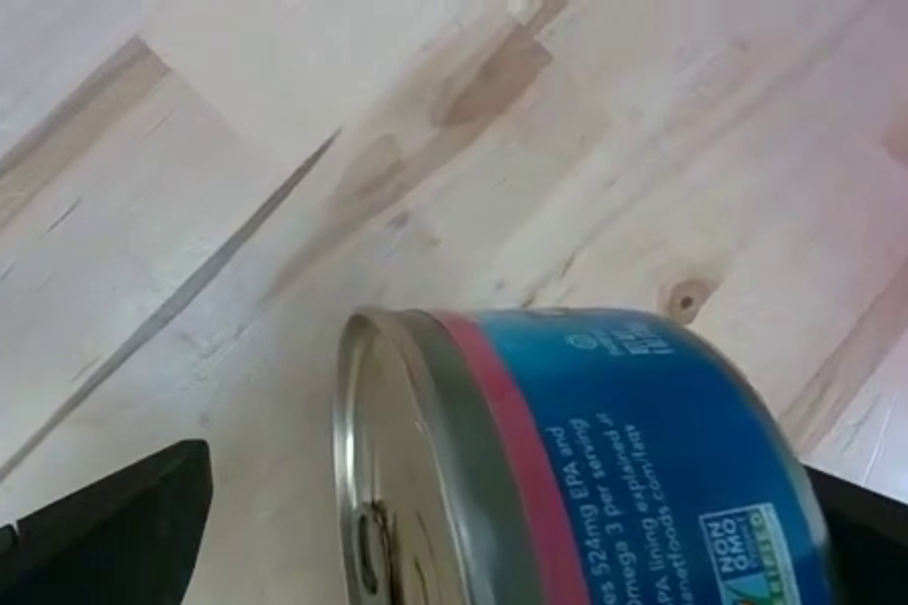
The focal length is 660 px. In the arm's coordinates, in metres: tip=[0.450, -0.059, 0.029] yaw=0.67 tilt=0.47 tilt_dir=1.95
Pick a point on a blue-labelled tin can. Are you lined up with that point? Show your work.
Blue-labelled tin can: pixel (610, 530)
Spot straight below the gripper: (466, 471)
Offset right in the image ≈ 0.003 m
Offset up in the image ≈ -0.002 m
Image right, in the arm's axes = (cos(yaw), sin(yaw)) = (cos(0.67), sin(0.67)) = (0.784, 0.621)
Image up, in the arm's axes = (-sin(yaw), cos(yaw)) = (-0.621, 0.784)
Move = offset right · image right + offset up · image up = 0.003 · (0.784, 0.621) + (-0.002) · (-0.621, 0.784) = (0.004, 0.000) m
Target = tip + move = (0.450, -0.059) + (0.004, 0.000) = (0.454, -0.059) m
Length of the move = √(0.004² + 0.000²) = 0.004 m
Lined up (within 0.02 m)? 0.004 < 0.02, so yes
